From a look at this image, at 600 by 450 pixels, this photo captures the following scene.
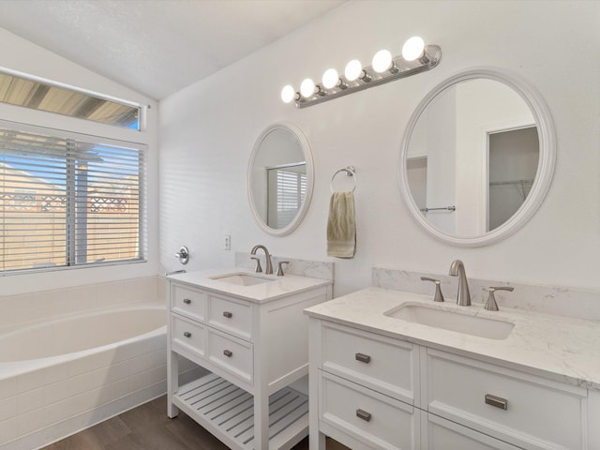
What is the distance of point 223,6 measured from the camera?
1.88 metres

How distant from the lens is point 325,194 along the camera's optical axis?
1921mm

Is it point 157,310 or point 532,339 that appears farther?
point 157,310

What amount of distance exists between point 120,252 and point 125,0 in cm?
206

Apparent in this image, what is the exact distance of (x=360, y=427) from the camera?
1147 mm

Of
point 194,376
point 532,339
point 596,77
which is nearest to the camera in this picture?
point 532,339

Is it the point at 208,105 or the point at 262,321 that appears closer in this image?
the point at 262,321

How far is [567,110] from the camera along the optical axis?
3.92ft

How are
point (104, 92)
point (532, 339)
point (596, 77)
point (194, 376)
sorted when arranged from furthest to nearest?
1. point (104, 92)
2. point (194, 376)
3. point (596, 77)
4. point (532, 339)

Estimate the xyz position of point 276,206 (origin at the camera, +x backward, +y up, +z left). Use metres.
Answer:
(-2.18, 0.12, 0.16)

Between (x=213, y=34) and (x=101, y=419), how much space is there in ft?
8.42

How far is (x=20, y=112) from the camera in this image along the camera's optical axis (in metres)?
2.41

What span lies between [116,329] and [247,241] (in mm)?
1517

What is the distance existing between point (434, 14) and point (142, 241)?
118 inches

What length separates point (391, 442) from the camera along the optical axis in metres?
1.07

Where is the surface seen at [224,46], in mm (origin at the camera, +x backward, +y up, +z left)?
(-2266, 1259, 532)

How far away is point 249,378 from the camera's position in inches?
59.3

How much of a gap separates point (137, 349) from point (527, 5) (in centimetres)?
276

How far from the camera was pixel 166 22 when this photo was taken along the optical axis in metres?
2.08

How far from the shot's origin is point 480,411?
904 mm

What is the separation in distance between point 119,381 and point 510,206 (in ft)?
7.95

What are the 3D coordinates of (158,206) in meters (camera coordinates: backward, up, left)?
(-3.24, 0.18, 1.42)
